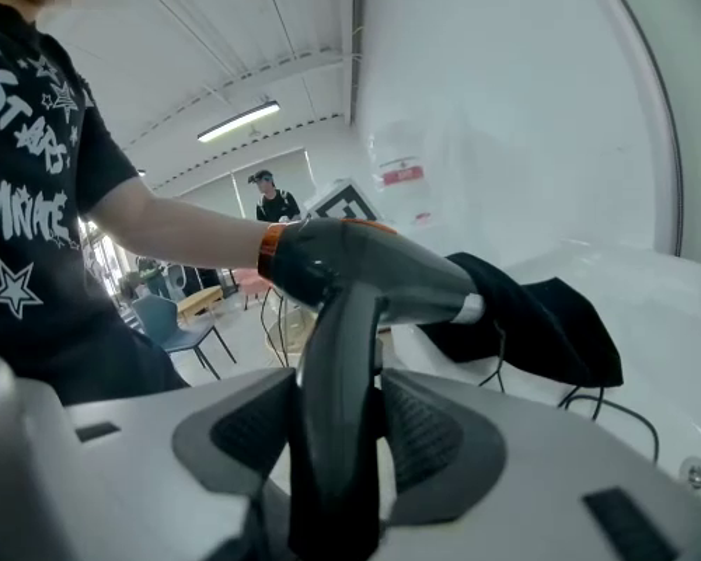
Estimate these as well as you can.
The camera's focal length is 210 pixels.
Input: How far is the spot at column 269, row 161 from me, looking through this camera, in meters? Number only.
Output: 3.57
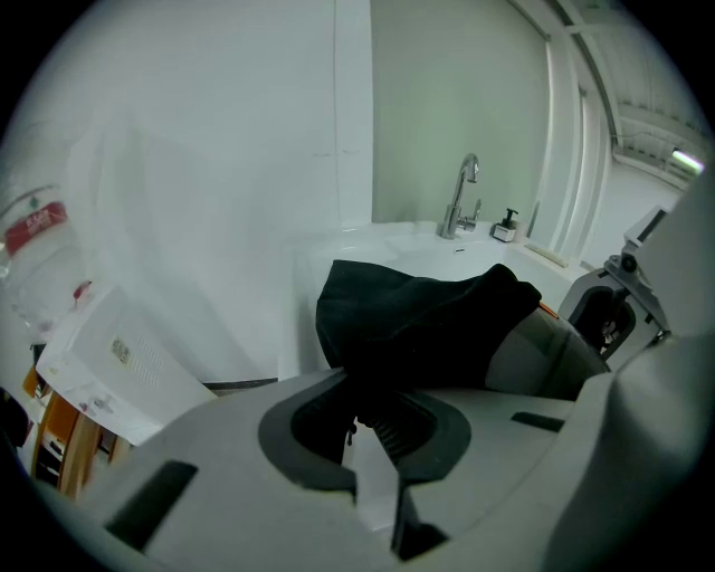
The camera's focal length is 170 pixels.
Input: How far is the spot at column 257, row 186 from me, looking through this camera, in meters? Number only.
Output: 0.34
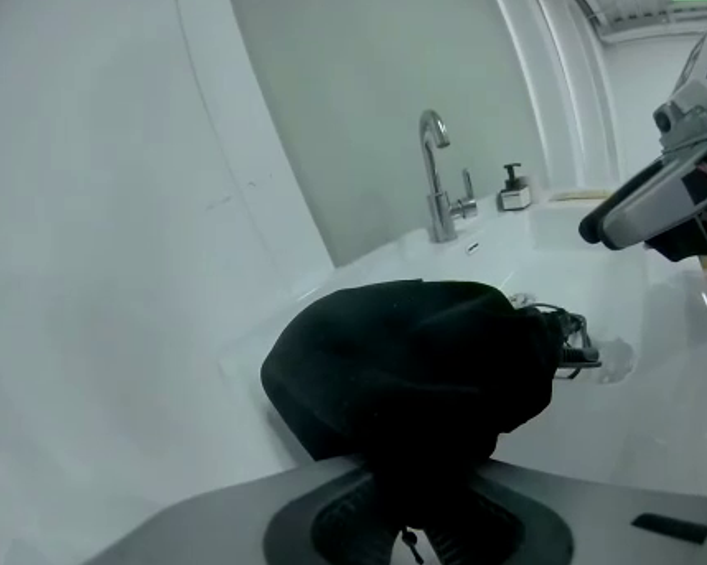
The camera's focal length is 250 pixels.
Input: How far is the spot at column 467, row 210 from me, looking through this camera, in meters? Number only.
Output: 0.50
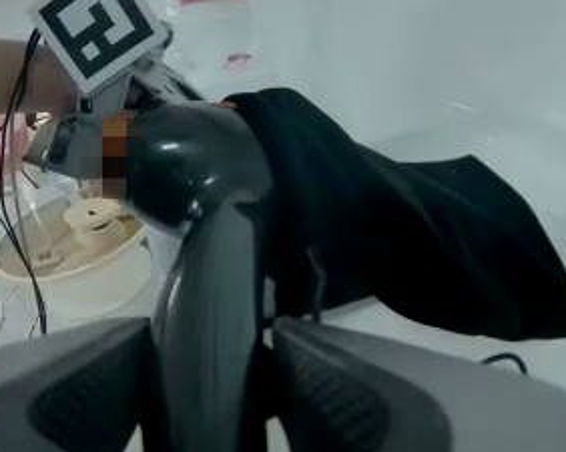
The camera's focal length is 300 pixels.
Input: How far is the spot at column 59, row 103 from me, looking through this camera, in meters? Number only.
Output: 0.16
